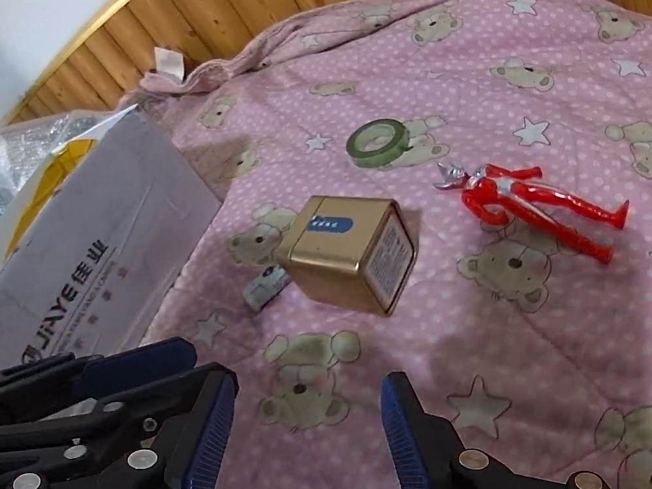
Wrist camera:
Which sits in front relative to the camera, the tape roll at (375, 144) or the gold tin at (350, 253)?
gold tin
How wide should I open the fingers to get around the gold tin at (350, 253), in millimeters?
70
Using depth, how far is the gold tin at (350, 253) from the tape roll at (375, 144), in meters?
0.141
